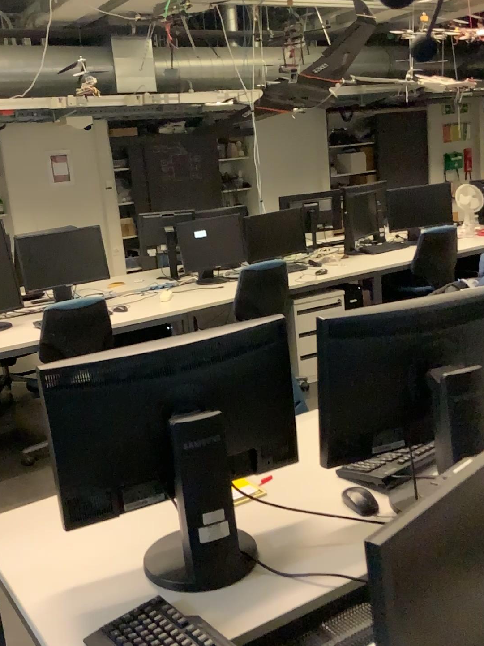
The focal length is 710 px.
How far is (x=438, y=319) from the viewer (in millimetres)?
1663

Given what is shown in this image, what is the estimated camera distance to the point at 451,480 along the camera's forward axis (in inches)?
36.9

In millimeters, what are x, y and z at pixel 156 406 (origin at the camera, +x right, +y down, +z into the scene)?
(-176, 173, 1469)

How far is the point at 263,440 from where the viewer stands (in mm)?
1620

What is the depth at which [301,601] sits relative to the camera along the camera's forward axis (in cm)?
139

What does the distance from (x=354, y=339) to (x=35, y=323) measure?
2871 mm

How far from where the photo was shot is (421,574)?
90 centimetres

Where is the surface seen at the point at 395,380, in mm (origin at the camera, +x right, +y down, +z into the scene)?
(344, 128, 1627)

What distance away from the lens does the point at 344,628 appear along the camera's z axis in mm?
1387

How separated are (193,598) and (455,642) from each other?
590 millimetres

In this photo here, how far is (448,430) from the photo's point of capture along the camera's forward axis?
1649mm

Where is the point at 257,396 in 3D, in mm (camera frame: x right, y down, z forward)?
(33, 162, 1580)

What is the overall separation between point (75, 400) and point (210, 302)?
3.25 metres

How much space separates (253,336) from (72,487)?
49 cm

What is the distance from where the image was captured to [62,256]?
4495 mm

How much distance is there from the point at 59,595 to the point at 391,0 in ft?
4.07

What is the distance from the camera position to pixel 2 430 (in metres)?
4.23

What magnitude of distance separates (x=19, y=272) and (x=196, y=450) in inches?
130
